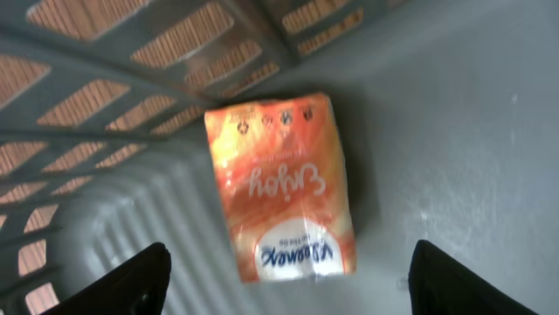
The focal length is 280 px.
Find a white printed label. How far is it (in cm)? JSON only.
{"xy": [298, 253], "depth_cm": 11.5}
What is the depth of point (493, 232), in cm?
12.5
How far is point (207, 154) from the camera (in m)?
0.147
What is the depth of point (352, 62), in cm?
12.4
